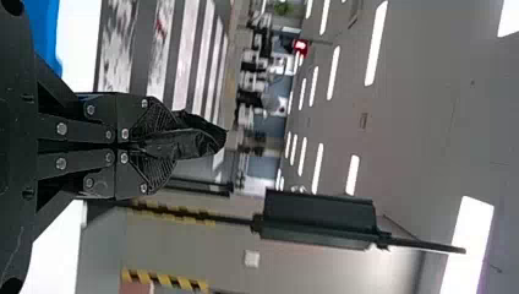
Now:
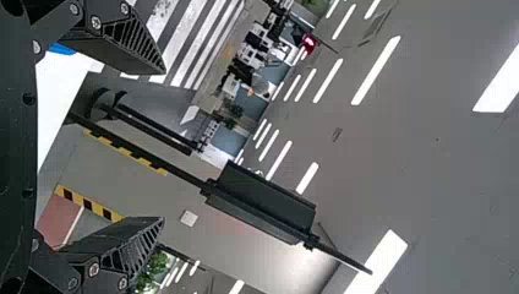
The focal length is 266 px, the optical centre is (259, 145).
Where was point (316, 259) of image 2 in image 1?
[396, 256]
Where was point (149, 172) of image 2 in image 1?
[198, 227]
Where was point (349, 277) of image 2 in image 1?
[441, 264]
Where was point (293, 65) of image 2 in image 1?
[294, 73]
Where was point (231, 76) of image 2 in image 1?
[242, 106]
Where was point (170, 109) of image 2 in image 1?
[198, 160]
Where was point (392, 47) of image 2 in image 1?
[382, 14]
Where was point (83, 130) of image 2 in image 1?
[125, 210]
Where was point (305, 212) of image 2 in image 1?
[363, 211]
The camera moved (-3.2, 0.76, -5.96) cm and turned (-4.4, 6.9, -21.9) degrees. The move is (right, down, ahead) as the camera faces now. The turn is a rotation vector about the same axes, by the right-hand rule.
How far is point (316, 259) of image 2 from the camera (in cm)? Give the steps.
In image 1: (396, 256)
Lens distortion: small
Corrected for the turn = (396, 256) rotated by (4.4, -6.9, 21.9) degrees = (312, 263)
Disparity in x = 312 − 316 = -4 px, too small to triangulate
Depth by eye ≈ 260.1 cm
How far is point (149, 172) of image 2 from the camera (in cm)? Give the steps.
In image 1: (198, 227)
Lens distortion: small
Corrected for the turn = (198, 227) rotated by (4.4, -6.9, 21.9) degrees = (142, 173)
Disparity in x = 142 − 149 = -7 px, too small to triangulate
Depth by eye ≈ 234.1 cm
